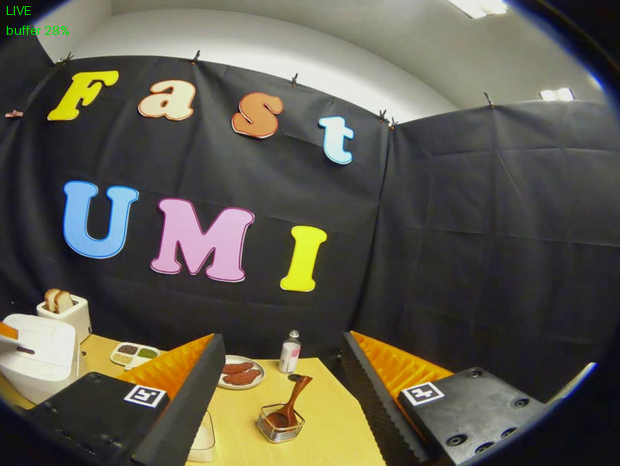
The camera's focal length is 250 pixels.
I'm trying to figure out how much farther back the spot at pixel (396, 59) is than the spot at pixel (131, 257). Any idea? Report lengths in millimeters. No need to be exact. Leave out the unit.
696

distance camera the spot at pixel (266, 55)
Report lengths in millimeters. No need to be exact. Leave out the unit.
972

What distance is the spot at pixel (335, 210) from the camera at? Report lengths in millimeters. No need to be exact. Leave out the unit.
1041

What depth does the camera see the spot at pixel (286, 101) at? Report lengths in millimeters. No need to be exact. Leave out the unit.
941

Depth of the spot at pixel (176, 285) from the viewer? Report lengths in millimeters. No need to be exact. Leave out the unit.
762

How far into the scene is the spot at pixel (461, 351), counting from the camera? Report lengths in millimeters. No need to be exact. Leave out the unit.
672

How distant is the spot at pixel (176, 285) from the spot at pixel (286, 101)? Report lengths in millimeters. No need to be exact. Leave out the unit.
991

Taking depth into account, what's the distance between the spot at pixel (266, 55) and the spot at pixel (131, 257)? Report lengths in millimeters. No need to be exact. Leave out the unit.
1313

